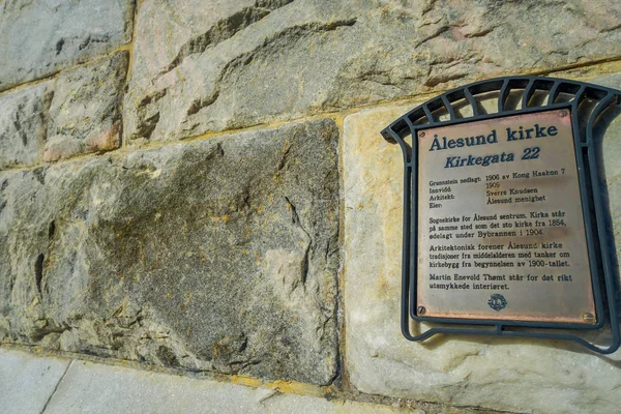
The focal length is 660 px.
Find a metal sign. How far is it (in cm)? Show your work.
Pixel: (507, 211)
Endpoints: (497, 79), (518, 335)
Span in the image = √((518 - 497)² + (335 - 79)²) = 257 px
Real span ≈ 43.0 cm
Distance from the camera = focal length × real span / span in the image = 660 × 43.0 / 257 = 110.4 cm
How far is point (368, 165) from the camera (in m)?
1.257
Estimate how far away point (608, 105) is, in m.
1.098
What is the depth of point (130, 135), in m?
1.576
